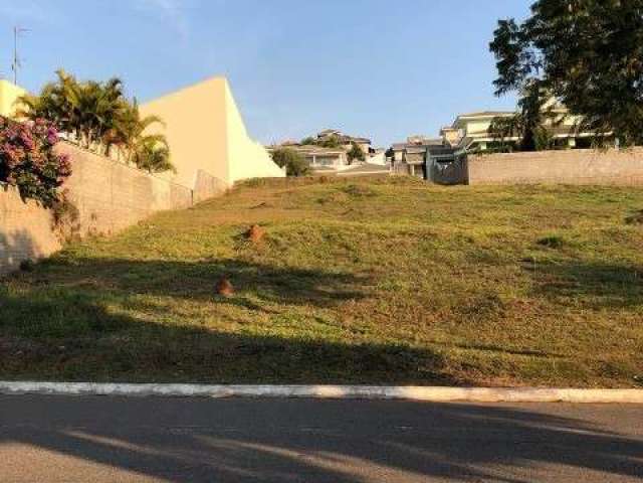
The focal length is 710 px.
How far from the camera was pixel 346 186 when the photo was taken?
96.6 ft

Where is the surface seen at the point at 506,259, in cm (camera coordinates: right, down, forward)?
(355, 34, 1358)

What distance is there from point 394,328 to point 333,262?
430 cm

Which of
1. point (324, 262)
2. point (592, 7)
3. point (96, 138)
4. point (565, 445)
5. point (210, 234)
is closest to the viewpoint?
point (565, 445)

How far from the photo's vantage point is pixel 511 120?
1184 cm

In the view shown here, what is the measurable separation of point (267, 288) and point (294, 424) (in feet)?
20.5

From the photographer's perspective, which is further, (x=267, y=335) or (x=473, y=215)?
(x=473, y=215)

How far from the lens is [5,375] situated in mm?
7648

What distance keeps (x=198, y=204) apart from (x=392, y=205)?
9.44 metres

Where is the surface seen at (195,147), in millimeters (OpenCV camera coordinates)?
(-6815, -5077, 38312)

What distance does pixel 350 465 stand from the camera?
15.8ft

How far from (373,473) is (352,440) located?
0.78 metres

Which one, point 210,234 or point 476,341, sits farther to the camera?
point 210,234

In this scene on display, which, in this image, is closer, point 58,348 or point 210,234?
point 58,348

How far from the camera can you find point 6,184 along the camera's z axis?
12.3 m

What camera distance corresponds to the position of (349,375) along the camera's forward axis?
7.72 metres

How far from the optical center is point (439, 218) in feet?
63.9

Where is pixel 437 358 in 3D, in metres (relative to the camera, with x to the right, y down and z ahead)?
(1.34, 1.35, 8.19)

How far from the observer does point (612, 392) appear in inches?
274

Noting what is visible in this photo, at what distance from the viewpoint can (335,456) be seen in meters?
4.99

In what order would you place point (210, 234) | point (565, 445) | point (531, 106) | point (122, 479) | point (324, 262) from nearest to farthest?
point (122, 479)
point (565, 445)
point (531, 106)
point (324, 262)
point (210, 234)

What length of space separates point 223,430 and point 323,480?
1.43 metres

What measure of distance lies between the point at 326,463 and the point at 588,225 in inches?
545
